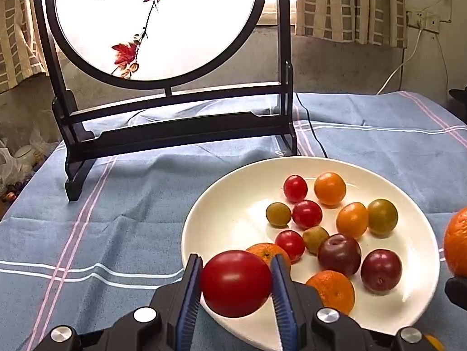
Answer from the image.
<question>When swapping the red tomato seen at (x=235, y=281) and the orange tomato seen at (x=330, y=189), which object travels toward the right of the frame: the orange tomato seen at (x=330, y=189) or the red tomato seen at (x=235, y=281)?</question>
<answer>the red tomato</answer>
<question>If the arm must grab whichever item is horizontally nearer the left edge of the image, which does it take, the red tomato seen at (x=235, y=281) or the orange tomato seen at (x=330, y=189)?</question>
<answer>the red tomato</answer>
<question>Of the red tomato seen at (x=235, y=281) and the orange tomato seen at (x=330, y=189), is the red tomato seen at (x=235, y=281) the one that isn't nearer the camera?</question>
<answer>no</answer>
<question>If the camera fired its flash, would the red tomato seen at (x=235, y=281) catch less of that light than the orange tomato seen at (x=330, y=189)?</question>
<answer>no</answer>
